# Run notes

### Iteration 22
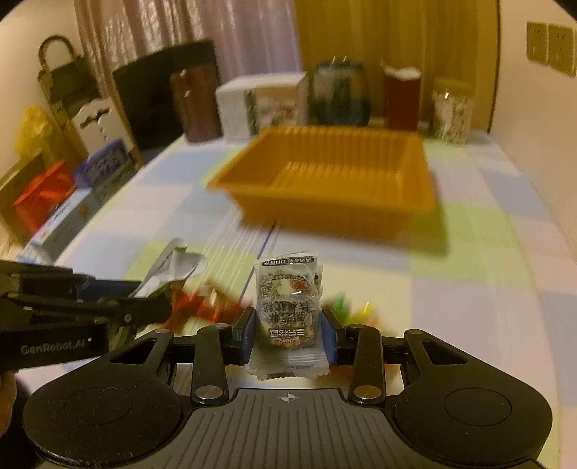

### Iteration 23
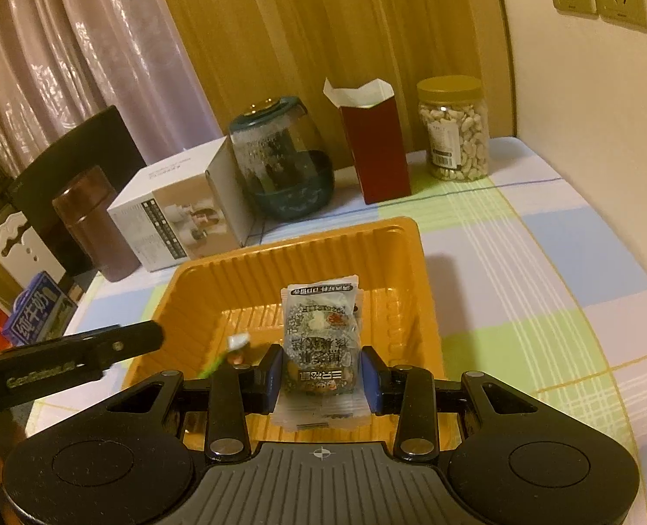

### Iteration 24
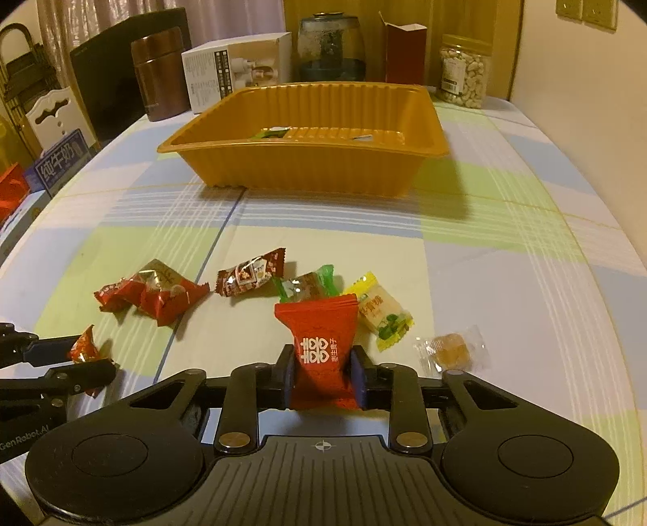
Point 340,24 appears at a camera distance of 36.7 centimetres.
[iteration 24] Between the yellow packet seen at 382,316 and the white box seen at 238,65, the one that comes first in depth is the yellow packet.
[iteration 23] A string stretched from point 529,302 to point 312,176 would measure 30.3 centimetres.
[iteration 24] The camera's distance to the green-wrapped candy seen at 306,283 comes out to 19.1 centimetres.
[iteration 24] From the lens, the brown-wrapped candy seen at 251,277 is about 19.7 centimetres away.
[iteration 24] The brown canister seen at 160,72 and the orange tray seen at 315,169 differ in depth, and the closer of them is the orange tray.
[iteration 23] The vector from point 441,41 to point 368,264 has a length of 37.7 centimetres.
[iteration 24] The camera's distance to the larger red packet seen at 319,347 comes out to 13.2 centimetres.
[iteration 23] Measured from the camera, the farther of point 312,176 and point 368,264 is point 312,176.
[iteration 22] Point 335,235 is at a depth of 32.2 centimetres.
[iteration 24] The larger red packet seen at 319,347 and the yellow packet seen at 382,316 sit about 5.7 centimetres from each other.
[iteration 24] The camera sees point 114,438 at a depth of 4.8 centimetres.
